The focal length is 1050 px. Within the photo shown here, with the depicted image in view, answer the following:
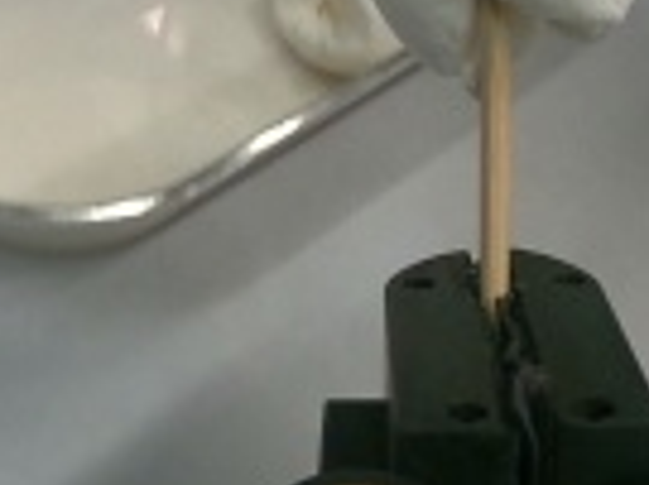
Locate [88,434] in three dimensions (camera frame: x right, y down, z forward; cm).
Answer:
(-3.1, 2.5, 13.8)

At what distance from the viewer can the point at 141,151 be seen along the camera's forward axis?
0.163m

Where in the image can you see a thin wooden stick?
(497, 175)

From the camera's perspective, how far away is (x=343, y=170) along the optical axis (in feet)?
0.558

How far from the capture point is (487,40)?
0.101 m

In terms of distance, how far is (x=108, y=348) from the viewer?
14.5cm

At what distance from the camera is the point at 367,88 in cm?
16.5

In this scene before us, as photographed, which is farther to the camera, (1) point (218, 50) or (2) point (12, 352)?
(1) point (218, 50)

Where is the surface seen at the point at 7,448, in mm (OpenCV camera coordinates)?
(-40, 27, 135)

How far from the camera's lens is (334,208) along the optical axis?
16.6 centimetres

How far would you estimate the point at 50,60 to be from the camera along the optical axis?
6.65 inches

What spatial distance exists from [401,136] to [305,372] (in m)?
0.048

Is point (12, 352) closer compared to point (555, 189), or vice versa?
point (12, 352)

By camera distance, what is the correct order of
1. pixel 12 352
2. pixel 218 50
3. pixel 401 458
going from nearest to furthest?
pixel 401 458 → pixel 12 352 → pixel 218 50

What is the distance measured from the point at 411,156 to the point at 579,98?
3.8cm

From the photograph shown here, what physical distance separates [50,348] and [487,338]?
73mm

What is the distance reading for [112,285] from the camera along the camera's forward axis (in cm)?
15.1
